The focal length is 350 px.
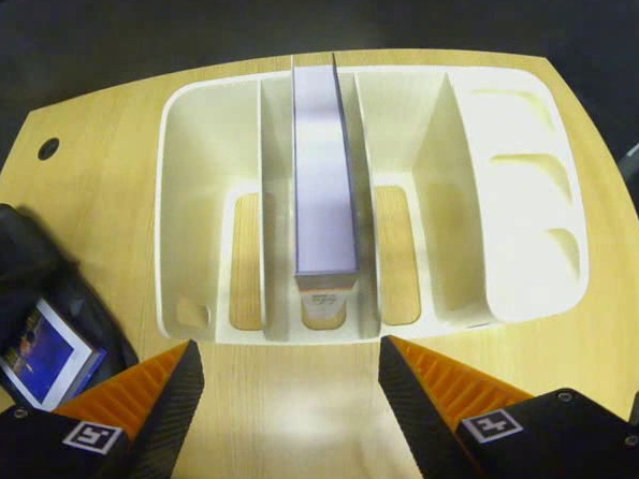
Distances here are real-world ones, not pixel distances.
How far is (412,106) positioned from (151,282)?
38.0cm

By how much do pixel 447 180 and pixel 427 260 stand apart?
115 mm

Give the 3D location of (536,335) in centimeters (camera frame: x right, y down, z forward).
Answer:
(26.0, 13.3, 33.6)

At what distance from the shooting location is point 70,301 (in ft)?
1.222

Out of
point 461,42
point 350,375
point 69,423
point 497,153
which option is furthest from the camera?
point 461,42

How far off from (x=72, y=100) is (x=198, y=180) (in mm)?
531

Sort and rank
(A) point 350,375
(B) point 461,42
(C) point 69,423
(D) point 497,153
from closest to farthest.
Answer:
(C) point 69,423
(D) point 497,153
(A) point 350,375
(B) point 461,42

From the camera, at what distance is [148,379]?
10.8cm

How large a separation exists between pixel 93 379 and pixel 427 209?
1.526 feet

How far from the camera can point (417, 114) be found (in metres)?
0.308

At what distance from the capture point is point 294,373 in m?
0.348

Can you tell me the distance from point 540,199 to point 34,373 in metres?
0.619

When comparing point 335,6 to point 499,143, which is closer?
point 499,143

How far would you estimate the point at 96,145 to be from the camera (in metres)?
0.494

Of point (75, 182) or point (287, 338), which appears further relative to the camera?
point (75, 182)

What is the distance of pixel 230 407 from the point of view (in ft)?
1.105

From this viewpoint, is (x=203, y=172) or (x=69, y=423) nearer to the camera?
(x=69, y=423)

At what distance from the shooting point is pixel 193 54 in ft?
1.566

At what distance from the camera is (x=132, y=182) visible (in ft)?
1.500

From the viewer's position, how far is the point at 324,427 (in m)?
0.324

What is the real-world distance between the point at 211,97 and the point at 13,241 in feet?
1.347

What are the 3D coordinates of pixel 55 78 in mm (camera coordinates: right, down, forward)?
(-504, -346, 450)

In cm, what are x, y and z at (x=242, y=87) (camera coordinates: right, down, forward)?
(-6.4, -14.8, 26.5)
